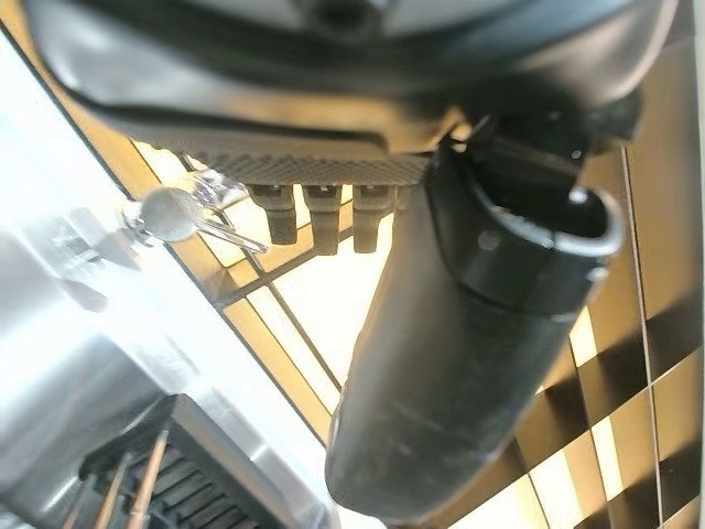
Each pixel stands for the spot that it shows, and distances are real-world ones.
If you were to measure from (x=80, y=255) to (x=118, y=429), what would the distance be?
0.526ft

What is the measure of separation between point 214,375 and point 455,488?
12.09 inches

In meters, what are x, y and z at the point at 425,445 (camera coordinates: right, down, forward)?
(0.012, 0.035, 0.070)

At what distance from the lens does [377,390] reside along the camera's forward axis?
71 millimetres

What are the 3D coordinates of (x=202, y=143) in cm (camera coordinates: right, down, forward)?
(-3.0, -2.4, 6.1)

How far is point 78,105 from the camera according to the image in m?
0.052

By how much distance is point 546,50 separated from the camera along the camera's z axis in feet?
0.136

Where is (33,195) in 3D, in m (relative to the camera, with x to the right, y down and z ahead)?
(-0.251, -0.062, 0.250)

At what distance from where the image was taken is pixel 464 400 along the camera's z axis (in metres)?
0.062

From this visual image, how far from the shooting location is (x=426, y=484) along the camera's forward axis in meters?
0.076

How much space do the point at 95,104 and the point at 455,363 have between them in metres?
0.070

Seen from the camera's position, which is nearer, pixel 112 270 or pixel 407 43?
pixel 407 43

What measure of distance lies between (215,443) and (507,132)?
35.9 cm

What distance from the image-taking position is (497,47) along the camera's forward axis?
0.042 m

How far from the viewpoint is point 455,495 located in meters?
0.078

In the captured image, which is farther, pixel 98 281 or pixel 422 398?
pixel 98 281

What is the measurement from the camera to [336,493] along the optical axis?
0.298 feet

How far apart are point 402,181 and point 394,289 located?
0.031m

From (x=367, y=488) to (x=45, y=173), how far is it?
0.323 metres

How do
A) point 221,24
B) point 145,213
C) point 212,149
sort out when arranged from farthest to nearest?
point 145,213
point 212,149
point 221,24

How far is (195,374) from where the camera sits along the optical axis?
1.046 ft

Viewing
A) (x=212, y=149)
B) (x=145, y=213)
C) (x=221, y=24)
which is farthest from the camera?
(x=145, y=213)

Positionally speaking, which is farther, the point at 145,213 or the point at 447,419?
the point at 145,213
